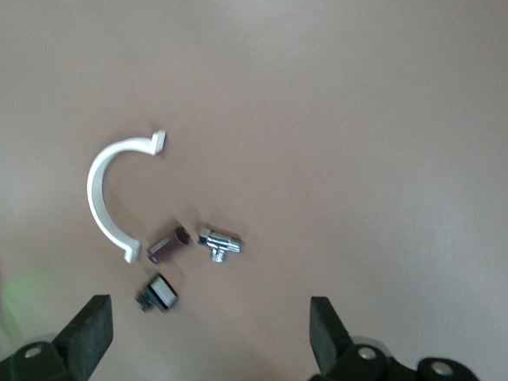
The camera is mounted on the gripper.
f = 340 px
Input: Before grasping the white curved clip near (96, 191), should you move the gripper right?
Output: No.
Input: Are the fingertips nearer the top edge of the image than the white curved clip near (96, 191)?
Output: No.
